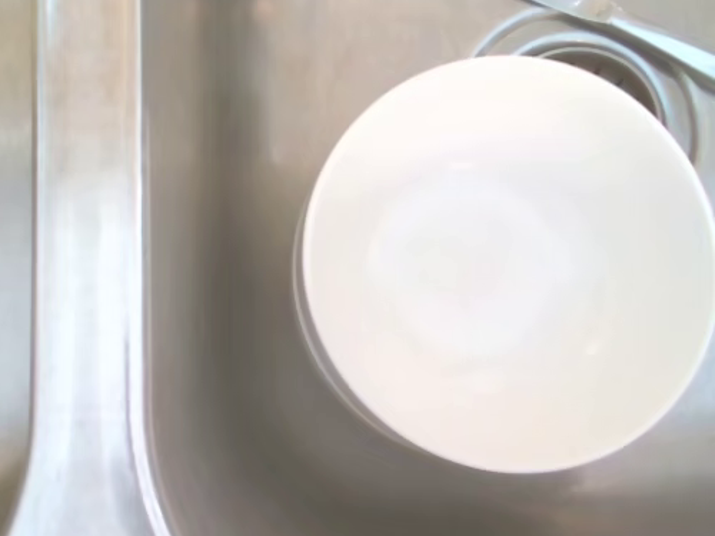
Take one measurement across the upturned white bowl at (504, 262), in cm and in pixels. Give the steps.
True size ≈ 14.9 cm
Edges: (506, 56), (506, 472)
Apparent size = 472 - 56 = 416 px
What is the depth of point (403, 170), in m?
0.333
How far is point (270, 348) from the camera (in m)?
0.403
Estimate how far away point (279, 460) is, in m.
0.398
